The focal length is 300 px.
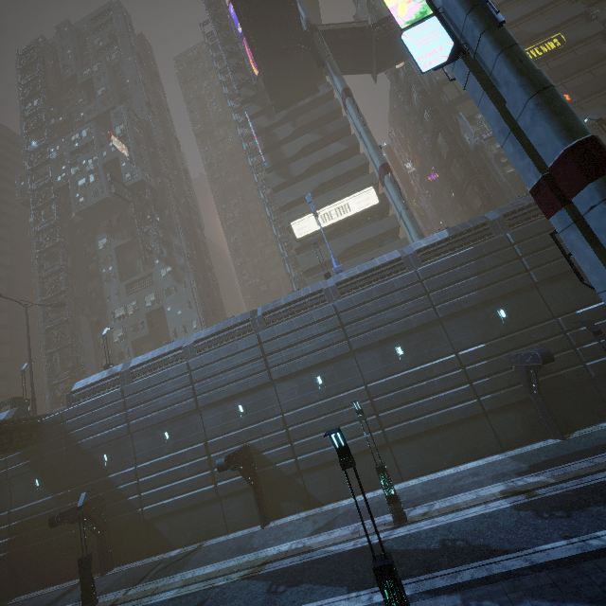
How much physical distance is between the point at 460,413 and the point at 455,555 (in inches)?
355

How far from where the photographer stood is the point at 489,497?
13227 mm

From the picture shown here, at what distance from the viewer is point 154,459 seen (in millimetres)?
22422

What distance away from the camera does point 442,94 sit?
1379 inches

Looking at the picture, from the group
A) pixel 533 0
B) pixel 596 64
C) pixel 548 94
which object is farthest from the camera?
pixel 533 0

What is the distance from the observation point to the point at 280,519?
760 inches

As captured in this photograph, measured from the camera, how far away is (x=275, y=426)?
67.5 ft

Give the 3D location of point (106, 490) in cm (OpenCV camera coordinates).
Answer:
(-1464, 1401, 2258)

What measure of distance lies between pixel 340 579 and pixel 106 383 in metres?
22.8

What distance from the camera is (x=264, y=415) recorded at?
69.2ft

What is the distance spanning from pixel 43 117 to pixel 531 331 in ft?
245

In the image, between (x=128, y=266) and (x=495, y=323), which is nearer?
(x=495, y=323)

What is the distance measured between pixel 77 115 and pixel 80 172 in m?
16.8

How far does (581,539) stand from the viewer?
9188mm

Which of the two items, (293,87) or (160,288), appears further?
(160,288)

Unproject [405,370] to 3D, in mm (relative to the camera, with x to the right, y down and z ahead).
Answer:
(6696, 4413, 19750)

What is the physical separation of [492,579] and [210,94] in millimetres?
98450

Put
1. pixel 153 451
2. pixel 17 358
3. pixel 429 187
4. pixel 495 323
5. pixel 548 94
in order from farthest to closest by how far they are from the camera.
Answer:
1. pixel 17 358
2. pixel 429 187
3. pixel 153 451
4. pixel 495 323
5. pixel 548 94

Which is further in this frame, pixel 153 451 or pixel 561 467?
pixel 153 451

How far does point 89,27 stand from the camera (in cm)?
5856

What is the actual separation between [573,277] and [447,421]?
11.6m

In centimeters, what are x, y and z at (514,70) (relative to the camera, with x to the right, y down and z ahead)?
(595, -654, 852)

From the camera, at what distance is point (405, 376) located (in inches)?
759
